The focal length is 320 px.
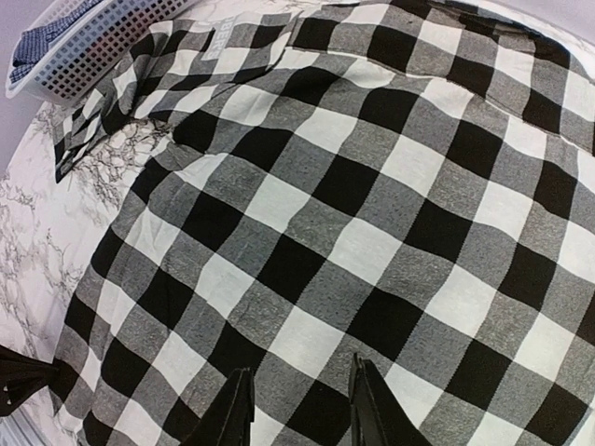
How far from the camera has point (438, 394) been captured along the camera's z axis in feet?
0.611

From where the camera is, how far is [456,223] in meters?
0.219

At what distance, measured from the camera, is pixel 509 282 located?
19.7cm

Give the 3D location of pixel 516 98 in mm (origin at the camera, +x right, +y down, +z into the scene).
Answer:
(203, -114, 234)

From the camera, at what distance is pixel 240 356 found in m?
0.220

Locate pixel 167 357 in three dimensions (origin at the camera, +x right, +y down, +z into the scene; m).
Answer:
(-0.105, 0.109, 0.231)

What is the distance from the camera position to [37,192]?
34.9cm

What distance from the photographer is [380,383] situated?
0.249ft

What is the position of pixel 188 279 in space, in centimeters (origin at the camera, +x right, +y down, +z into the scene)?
(-8.8, 4.6, 24.9)

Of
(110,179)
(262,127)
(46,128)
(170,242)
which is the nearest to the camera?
(170,242)

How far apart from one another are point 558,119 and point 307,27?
26.8cm

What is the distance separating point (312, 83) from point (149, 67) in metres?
0.233

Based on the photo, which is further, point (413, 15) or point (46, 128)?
point (46, 128)

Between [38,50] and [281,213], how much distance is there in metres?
0.470

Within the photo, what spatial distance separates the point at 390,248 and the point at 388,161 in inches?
2.77

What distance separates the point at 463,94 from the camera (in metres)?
0.249

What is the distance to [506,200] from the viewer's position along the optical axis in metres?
0.215

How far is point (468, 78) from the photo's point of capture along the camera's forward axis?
248 mm

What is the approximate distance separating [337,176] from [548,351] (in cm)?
21.8

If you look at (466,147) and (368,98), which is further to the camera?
(368,98)

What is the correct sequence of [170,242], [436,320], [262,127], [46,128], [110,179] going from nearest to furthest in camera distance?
[436,320] < [170,242] < [262,127] < [110,179] < [46,128]

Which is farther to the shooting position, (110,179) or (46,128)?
(46,128)

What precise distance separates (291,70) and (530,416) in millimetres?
363
